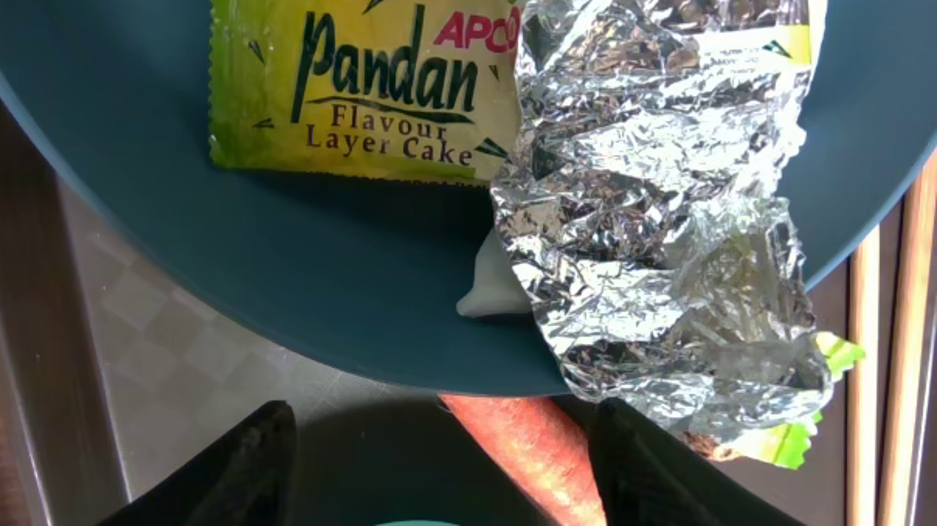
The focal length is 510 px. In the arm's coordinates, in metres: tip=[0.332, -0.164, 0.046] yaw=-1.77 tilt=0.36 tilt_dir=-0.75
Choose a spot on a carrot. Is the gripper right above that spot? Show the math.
Carrot: pixel (518, 427)
Where the gripper would land: (406, 339)
Error right in the image ≈ 0.027 m
Error up in the image ≈ -0.018 m
Image right, in the arm's axes = (cos(yaw), sin(yaw)) = (cos(-1.77), sin(-1.77)) = (-0.198, -0.980)
Image up, in the arm's axes = (-sin(yaw), cos(yaw)) = (0.980, -0.198)
Move = error right * image right + error up * image up = 0.027 * (-0.198, -0.980) + (-0.018) * (0.980, -0.198) = (-0.023, -0.023) m
New position = tip + move = (0.332, -0.164) + (-0.023, -0.023) = (0.309, -0.187) m
Distance to move = sqrt((-0.023)^2 + (-0.023)^2) = 0.033 m
Lined up (within 0.02 m)? 0.033 >= 0.02, so no
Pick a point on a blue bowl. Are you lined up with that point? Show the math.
Blue bowl: pixel (331, 292)
Where the gripper would land: (406, 339)
Error right in the image ≈ -0.020 m
Error up in the image ≈ 0.023 m
Image right, in the arm's axes = (cos(yaw), sin(yaw)) = (cos(-1.77), sin(-1.77)) = (-0.198, -0.980)
Image up, in the arm's axes = (-sin(yaw), cos(yaw)) = (0.980, -0.198)
Move = error right * image right + error up * image up = -0.020 * (-0.198, -0.980) + 0.023 * (0.980, -0.198) = (0.026, 0.015) m
New position = tip + move = (0.332, -0.164) + (0.026, 0.015) = (0.358, -0.149) m
Distance to move = sqrt(0.026^2 + 0.015^2) = 0.030 m
Lined up (within 0.02 m)? 0.030 >= 0.02, so no
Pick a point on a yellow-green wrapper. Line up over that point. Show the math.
Yellow-green wrapper: pixel (362, 76)
Where the gripper would land: (406, 339)
Error right in the image ≈ -0.013 m
Error up in the image ≈ 0.069 m
Image right, in the arm's axes = (cos(yaw), sin(yaw)) = (cos(-1.77), sin(-1.77)) = (-0.198, -0.980)
Image up, in the arm's axes = (-sin(yaw), cos(yaw)) = (0.980, -0.198)
Move = error right * image right + error up * image up = -0.013 * (-0.198, -0.980) + 0.069 * (0.980, -0.198) = (0.070, -0.001) m
New position = tip + move = (0.332, -0.164) + (0.070, -0.001) = (0.402, -0.165) m
Distance to move = sqrt(0.070^2 + (-0.001)^2) = 0.070 m
Lined up already (within 0.02 m)? 0.070 >= 0.02, so no
